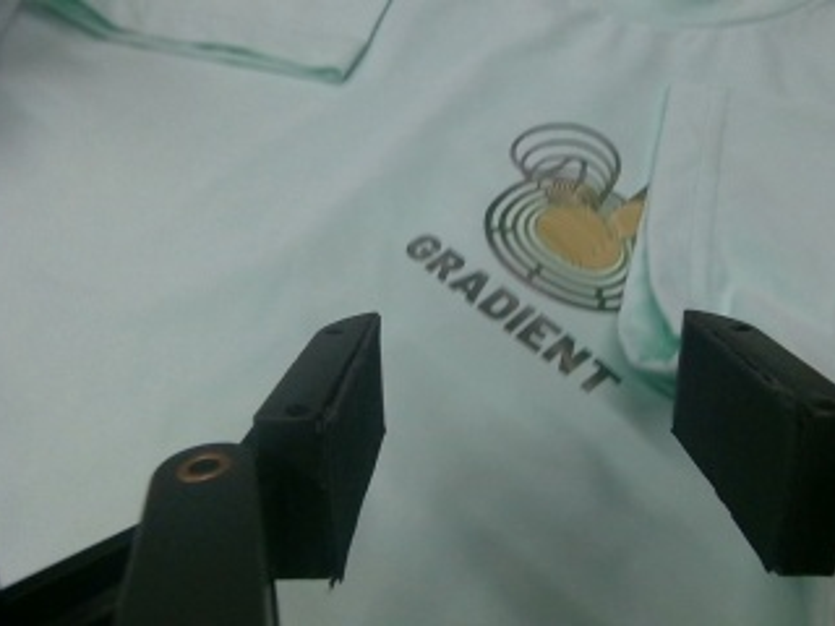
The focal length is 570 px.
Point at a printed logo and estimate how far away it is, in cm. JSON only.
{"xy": [559, 217], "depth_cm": 16.8}
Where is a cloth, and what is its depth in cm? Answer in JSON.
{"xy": [186, 207], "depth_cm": 17.2}
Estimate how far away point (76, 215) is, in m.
0.17
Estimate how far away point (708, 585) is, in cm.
11.7
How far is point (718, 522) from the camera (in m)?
0.12
